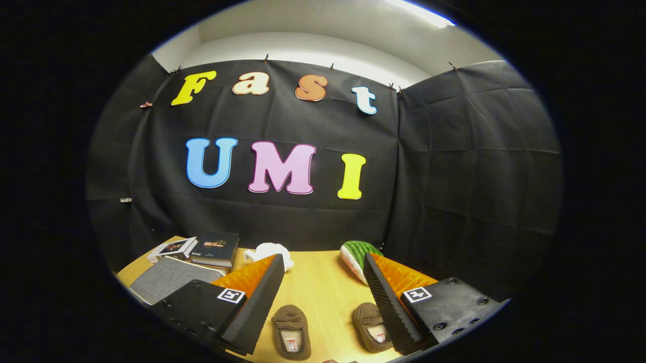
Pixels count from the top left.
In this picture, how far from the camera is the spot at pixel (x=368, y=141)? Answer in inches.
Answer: 41.6 inches
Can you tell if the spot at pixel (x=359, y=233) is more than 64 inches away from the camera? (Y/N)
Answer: N
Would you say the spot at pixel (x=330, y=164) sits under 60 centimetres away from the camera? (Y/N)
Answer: N
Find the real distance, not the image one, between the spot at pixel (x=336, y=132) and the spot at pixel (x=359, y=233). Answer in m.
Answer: 0.769 metres
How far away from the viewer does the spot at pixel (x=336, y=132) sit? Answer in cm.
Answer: 98.2 centimetres
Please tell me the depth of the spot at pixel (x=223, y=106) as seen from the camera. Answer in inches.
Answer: 29.3 inches
